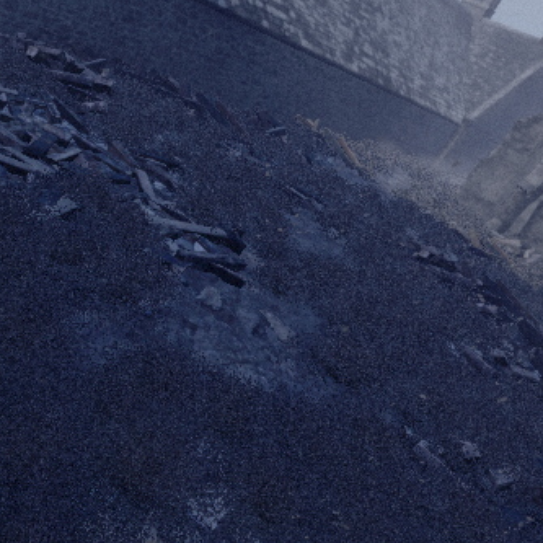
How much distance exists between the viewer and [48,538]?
3.09 metres

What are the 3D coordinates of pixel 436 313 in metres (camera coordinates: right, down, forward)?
(2.69, 0.66, 9.41)

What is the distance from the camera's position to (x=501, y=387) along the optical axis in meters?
8.98

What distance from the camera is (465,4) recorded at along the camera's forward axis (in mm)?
36112

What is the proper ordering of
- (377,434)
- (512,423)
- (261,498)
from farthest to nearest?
(512,423), (377,434), (261,498)

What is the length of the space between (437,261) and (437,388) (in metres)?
5.49

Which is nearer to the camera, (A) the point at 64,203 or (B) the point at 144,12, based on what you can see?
(A) the point at 64,203

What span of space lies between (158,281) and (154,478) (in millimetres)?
2781

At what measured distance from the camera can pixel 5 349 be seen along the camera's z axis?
3.94 meters

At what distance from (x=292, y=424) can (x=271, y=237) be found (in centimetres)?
404

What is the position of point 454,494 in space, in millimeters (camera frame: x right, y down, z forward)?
(1611, 2010, 5279)

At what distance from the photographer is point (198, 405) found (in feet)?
15.3

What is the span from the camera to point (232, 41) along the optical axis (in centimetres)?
1566

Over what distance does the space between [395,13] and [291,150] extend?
14241 millimetres

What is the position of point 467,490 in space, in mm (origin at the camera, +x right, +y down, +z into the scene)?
(1819, 2066, 5566)

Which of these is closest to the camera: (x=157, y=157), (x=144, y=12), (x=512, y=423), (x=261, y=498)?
(x=261, y=498)

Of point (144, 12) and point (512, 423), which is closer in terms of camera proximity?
point (512, 423)

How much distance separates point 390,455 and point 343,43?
1821 cm

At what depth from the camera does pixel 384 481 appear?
5197 mm

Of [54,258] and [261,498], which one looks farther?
[54,258]

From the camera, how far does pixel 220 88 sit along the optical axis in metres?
16.6

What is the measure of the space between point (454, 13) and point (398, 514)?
114 feet

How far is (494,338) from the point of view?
10197 millimetres
